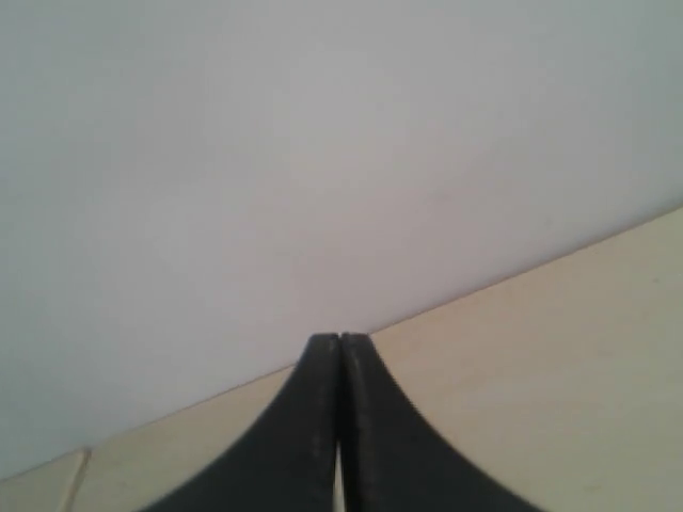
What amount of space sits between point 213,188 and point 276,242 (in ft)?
0.264

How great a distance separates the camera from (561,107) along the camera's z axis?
42.5 cm

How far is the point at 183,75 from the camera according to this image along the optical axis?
37.0cm

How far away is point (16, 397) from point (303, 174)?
421 millimetres

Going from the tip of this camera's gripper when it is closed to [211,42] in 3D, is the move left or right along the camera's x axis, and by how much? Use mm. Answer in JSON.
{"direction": "left", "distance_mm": 88}

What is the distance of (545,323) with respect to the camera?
0.496 m

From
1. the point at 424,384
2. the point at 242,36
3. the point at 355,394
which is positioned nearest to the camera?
the point at 355,394

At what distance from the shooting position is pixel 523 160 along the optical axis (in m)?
0.455

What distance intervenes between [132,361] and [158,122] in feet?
0.969

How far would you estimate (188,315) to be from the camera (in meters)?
0.531

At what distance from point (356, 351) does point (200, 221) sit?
0.372m

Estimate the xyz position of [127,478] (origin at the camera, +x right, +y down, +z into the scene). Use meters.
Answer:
(-0.235, 0.273, 0.590)

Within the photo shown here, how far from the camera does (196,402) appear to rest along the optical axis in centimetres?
62.7

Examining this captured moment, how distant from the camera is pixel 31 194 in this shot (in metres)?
0.419

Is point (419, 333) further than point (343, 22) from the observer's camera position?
Yes

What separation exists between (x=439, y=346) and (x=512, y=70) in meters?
0.274

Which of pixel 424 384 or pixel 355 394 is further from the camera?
pixel 424 384

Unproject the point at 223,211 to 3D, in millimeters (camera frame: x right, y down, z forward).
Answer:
(-99, -18, 450)

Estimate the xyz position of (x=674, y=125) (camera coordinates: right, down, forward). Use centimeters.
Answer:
(28.4, -9.1, 45.0)

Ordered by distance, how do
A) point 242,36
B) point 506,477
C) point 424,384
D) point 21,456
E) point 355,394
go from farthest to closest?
1. point 21,456
2. point 424,384
3. point 506,477
4. point 242,36
5. point 355,394

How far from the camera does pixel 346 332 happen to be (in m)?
0.595

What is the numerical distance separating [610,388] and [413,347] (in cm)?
18.5

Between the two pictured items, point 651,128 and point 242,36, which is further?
point 651,128

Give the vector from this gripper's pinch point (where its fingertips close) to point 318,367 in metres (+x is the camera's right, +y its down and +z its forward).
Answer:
(-0.006, -0.007, -0.022)

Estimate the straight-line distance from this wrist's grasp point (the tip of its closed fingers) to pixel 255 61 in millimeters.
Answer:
297

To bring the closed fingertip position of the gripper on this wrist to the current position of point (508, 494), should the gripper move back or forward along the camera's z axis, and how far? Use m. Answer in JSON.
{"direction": "back", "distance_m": 0.057}

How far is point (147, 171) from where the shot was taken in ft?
1.366
